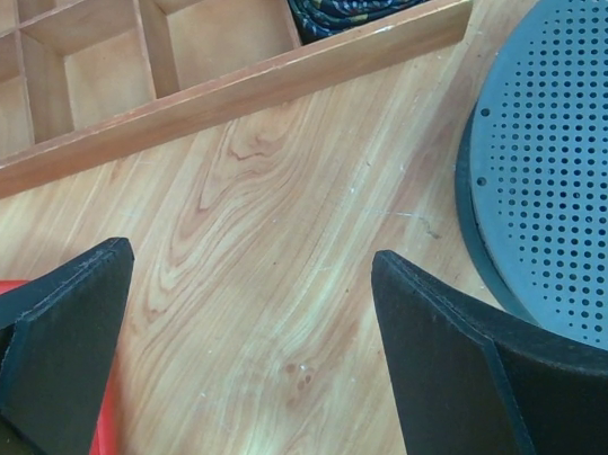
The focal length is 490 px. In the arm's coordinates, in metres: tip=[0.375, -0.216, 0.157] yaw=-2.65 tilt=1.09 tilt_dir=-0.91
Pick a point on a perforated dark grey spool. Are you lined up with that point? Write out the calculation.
Perforated dark grey spool: at (598, 246)
Spot straight below the gripper: (331, 272)
Gap right in the image ~ 0.115 m
Gap up in the image ~ 0.008 m
Image right, in the arm's axes = (cos(yaw), sin(yaw)) = (cos(-2.65), sin(-2.65)) = (-0.882, -0.472)
Image up, in the arm's axes = (-sin(yaw), cos(yaw)) = (0.472, -0.882)
Move = gap right * image right + gap up * image up = 0.115 * (-0.882, -0.472) + 0.008 * (0.472, -0.882) = (-0.098, -0.061) m
Target = tip + move = (0.375, -0.216) + (-0.098, -0.061) = (0.277, -0.277) m
Distance to move = sqrt((-0.098)**2 + (-0.061)**2) = 0.115 m
Lined up (within 0.02 m)? 0.115 >= 0.02, so no
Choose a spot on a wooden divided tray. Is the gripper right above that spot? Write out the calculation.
Wooden divided tray: at (90, 56)
Spot straight below the gripper: (331, 272)
Gap right in the image ~ -0.166 m
Gap up in the image ~ 0.149 m
Image right, in the arm's axes = (cos(yaw), sin(yaw)) = (cos(-2.65), sin(-2.65)) = (-0.882, -0.472)
Image up, in the arm's axes = (-sin(yaw), cos(yaw)) = (0.472, -0.882)
Move = gap right * image right + gap up * image up = -0.166 * (-0.882, -0.472) + 0.149 * (0.472, -0.882) = (0.217, -0.053) m
Target = tip + move = (0.375, -0.216) + (0.217, -0.053) = (0.592, -0.269) m
Distance to move = sqrt(0.217**2 + (-0.053)**2) = 0.223 m
Lined up (within 0.02 m)? 0.223 >= 0.02, so no
